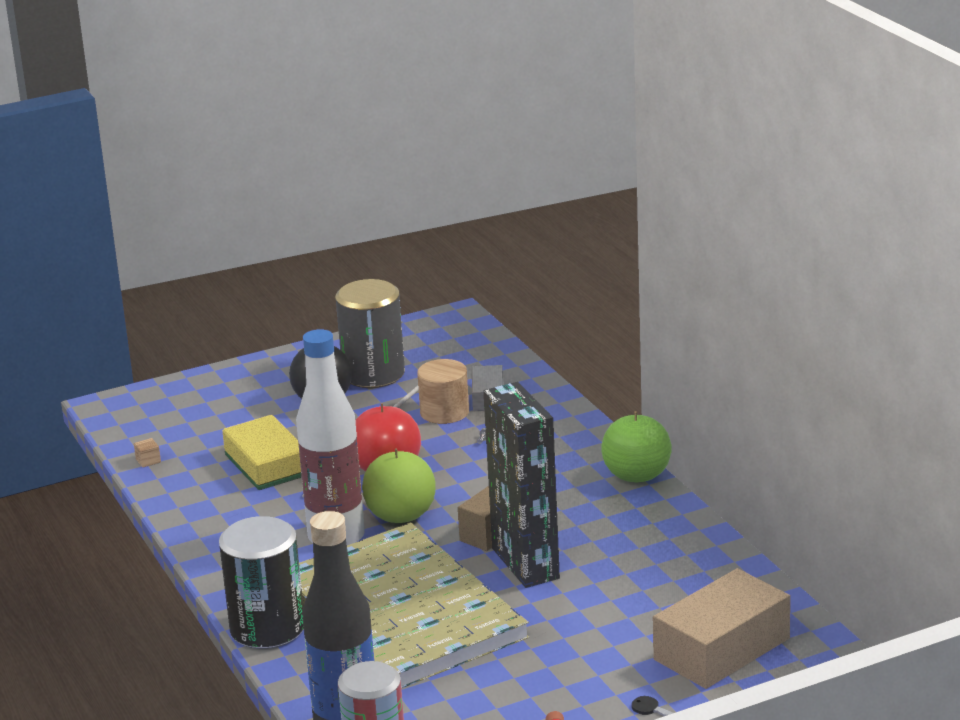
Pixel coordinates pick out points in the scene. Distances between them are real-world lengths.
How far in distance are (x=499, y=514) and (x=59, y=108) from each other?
5.649ft

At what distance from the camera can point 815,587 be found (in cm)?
277.7

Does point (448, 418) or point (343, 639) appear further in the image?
point (448, 418)

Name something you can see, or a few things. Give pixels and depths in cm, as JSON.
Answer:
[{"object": "key", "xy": [648, 706], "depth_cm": 211.3}]

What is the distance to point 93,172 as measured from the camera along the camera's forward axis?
386.0cm

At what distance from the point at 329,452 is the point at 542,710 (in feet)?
1.241

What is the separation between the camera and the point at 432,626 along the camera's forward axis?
2.221m

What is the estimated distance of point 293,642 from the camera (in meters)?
2.241

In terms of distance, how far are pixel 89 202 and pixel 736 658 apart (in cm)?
201.8

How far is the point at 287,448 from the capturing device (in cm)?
251.4

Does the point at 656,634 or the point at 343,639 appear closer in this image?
the point at 343,639

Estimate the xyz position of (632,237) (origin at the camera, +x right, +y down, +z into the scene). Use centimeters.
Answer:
(32.2, -25.9, 487.3)

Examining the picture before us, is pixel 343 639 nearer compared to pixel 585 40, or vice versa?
pixel 343 639

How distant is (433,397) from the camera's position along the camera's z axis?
8.529ft

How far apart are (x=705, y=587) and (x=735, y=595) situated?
0.103 feet

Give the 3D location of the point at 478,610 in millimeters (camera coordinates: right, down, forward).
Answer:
(-1, 243, 2241)

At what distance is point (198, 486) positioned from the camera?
2.517 metres

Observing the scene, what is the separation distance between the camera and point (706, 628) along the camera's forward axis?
2138mm
